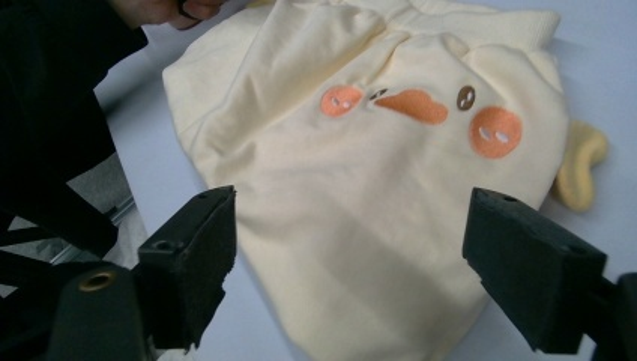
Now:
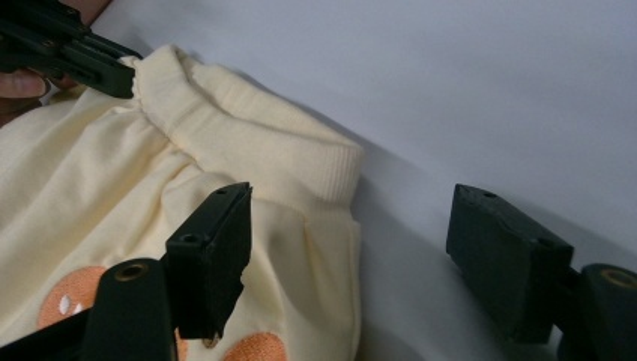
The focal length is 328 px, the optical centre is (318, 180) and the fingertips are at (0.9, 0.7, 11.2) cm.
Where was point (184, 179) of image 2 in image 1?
[413, 40]
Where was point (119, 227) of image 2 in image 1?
[364, 66]
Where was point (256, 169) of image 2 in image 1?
[474, 33]
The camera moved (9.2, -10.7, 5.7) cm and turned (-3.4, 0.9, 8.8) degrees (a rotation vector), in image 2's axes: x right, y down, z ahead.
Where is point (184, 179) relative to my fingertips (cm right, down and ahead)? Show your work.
In image 1: (413, 40)
Lens distortion: small
Without the rotation = (413, 40) rotated by (3.4, -0.9, -8.8) degrees = (386, 4)
Parallax in x = 386 - 184 = 202 px
Pixels from centre = 386 - 318 = 68 px
Depth = (focal length * move right - pixels from centre * move ahead) / parallax = (328 * 9.2 - 68 * 5.7) / 202 = (3017.6 - 387.6) / 202 = 2630 / 202 = 13.0 cm
Right of the camera = (x - centre x) * depth / focal length = (184 - 318) * 13.0 / 328 = -5.3 cm
Down from the camera = (y - centre y) * depth / focal length = (179 - 180) * 13.0 / 328 = 0.0 cm
Offset = (right, down, depth) - fingertips = (-5.3, 0.0, 13.0) - (0.9, 0.7, 11.2) = (-6.2, -0.7, 1.8) cm
Between the fingers? no
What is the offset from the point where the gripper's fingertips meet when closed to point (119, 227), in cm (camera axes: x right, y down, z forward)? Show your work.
In image 1: (364, 66)
Lens distortion: small
Without the rotation = (364, 66) rotated by (3.4, -0.9, -8.8) degrees = (340, 38)
Parallax in x = 340 - 119 = 221 px
Pixels from centre = 340 - 318 = 22 px
Depth = (focal length * move right - pixels from centre * move ahead) / parallax = (328 * 9.2 - 22 * 5.7) / 221 = (3017.6 - 125.4) / 221 = 2892.2 / 221 = 13.1 cm
Right of the camera = (x - centre x) * depth / focal length = (119 - 318) * 13.1 / 328 = -7.9 cm
Down from the camera = (y - centre y) * depth / focal length = (227 - 180) * 13.1 / 328 = 1.9 cm
Offset = (right, down, depth) - fingertips = (-7.9, 1.9, 13.1) - (0.9, 0.7, 11.2) = (-8.8, 1.2, 1.9) cm
Between the fingers? no
